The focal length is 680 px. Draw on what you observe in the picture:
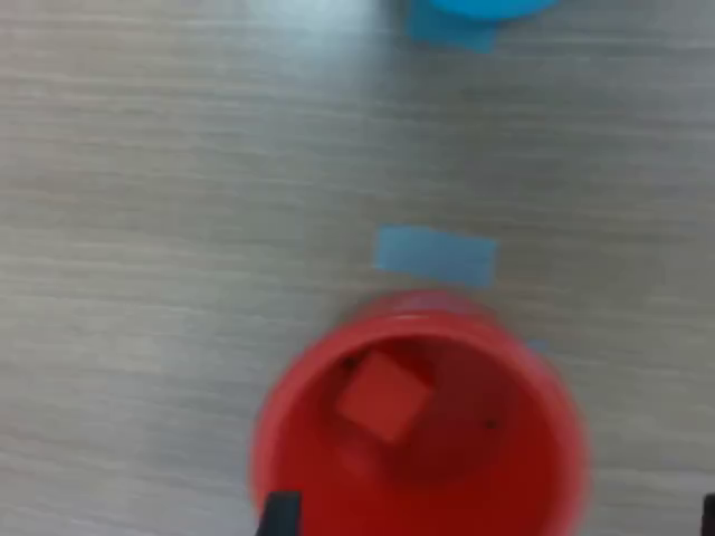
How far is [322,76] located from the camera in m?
0.248

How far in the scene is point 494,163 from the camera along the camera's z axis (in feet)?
0.814

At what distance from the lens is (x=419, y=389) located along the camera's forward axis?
0.229 meters

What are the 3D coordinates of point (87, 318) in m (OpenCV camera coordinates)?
(-0.108, 0.020, 0.275)

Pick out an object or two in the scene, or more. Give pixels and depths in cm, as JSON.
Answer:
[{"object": "red cup", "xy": [282, 417], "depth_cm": 19.4}]

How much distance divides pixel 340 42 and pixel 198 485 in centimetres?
18.5

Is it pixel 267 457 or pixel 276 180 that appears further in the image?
pixel 276 180

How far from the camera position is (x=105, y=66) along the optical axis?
10.02 inches

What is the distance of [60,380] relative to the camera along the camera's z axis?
0.282 m

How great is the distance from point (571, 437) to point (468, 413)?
75 mm

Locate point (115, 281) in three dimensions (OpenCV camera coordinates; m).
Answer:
(-0.095, 0.005, 0.271)

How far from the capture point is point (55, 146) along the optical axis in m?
0.263

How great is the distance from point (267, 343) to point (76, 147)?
0.104 m

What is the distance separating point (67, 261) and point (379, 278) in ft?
0.404

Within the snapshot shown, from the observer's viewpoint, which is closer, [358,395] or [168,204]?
[358,395]

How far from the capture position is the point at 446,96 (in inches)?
9.65

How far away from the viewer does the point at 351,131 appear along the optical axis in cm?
25.1

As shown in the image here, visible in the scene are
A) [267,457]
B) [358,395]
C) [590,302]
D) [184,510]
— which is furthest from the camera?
[184,510]
